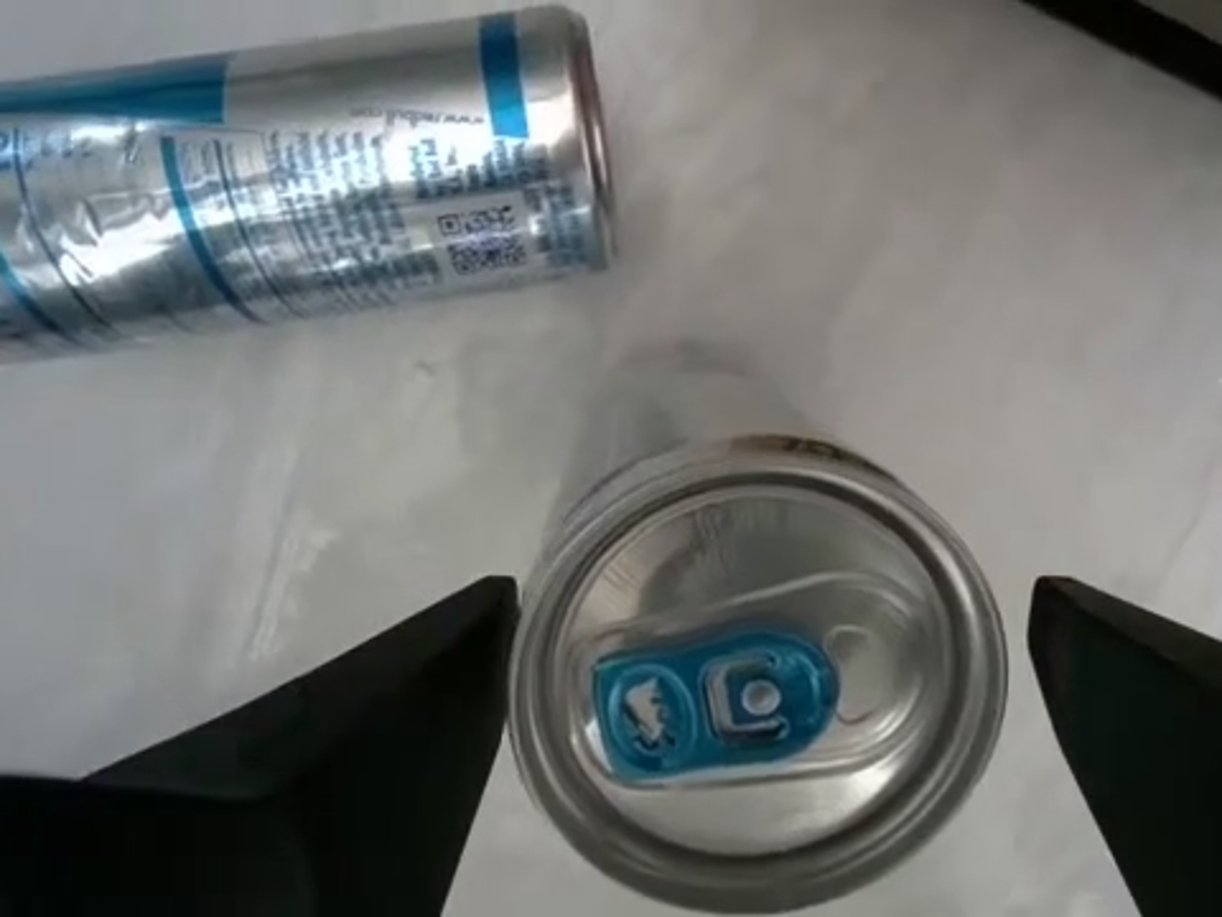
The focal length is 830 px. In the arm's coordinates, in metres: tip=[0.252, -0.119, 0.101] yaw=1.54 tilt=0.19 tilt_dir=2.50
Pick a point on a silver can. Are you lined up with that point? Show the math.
Silver can: at (263, 187)
Where the gripper would land: (764, 603)
Error right in the picture ≈ -0.082 m
Error up in the picture ≈ 0.062 m
Picture right, in the arm's axes = (cos(yaw), sin(yaw)) = (cos(1.54), sin(1.54)) = (0.031, 1.000)
Picture up, in the arm's axes = (-sin(yaw), cos(yaw)) = (-1.000, 0.031)
Move = error right · picture right + error up · picture up = -0.082 · (0.031, 1.000) + 0.062 · (-1.000, 0.031) = (-0.065, -0.080) m
New position = tip + move = (0.252, -0.119) + (-0.065, -0.080) = (0.187, -0.199) m
Distance to move = √((-0.065)² + (-0.080)²) = 0.103 m
Lined up (within 0.02 m)? 0.103 ≥ 0.02, so no
